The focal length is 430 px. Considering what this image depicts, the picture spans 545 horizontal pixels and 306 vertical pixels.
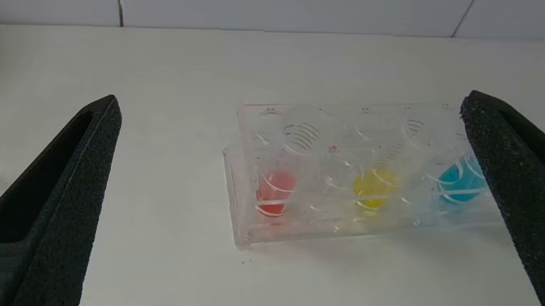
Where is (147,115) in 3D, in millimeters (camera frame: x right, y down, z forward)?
(-113, -35, 387)

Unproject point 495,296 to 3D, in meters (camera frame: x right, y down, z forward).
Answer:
(0.168, 0.108, 0.338)

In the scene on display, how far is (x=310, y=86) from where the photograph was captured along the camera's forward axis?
0.446 meters

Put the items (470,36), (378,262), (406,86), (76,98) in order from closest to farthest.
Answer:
(378,262) < (76,98) < (406,86) < (470,36)

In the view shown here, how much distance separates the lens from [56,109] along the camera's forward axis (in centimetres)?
37.3

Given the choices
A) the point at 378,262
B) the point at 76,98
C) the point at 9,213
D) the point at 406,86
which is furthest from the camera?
the point at 406,86

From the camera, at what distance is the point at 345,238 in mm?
345

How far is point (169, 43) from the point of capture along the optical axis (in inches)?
17.68

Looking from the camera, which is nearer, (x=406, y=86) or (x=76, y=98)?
(x=76, y=98)

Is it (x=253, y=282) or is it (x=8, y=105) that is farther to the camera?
(x=8, y=105)

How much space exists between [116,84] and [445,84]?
353 millimetres

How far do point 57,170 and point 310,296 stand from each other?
0.834 ft

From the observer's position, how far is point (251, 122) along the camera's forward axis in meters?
0.398

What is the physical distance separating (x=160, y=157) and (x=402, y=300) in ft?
0.713

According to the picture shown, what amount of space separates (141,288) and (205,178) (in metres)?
0.099

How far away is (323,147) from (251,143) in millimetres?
65

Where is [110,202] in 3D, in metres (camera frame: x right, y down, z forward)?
(-0.123, 0.038, 0.328)

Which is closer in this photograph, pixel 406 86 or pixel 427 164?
pixel 427 164

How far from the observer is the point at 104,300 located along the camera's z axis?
0.937 ft

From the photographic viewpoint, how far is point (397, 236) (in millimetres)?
356

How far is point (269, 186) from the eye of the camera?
1.128 feet

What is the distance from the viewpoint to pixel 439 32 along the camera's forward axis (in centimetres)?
53.9

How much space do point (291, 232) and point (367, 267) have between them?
0.202 ft
